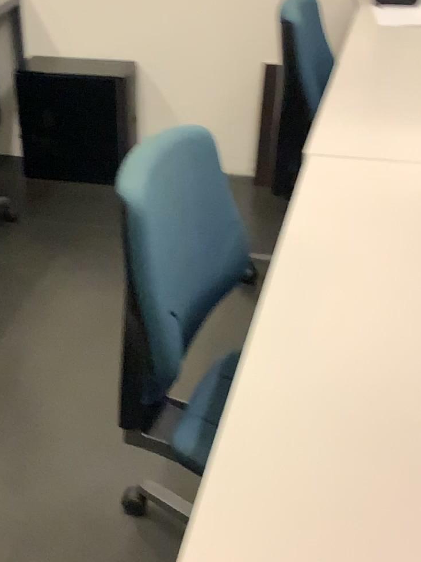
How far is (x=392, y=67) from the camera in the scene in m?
2.87

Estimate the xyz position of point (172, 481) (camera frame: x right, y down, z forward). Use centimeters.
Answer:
(-9, 48, 217)

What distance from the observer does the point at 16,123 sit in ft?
12.7

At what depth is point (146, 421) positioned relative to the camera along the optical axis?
1706 millimetres

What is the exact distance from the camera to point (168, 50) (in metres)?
3.73

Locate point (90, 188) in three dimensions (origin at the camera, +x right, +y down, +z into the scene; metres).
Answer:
(-0.51, -0.40, 3.92)

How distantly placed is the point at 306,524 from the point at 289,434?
0.58ft

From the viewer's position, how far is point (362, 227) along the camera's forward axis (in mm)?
1824

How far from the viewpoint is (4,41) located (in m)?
3.62

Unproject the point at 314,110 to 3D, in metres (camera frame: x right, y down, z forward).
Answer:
(0.29, -0.47, 2.58)

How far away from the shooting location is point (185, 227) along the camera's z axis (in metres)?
1.61

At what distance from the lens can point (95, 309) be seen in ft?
9.73

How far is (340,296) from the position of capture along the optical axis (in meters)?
1.58
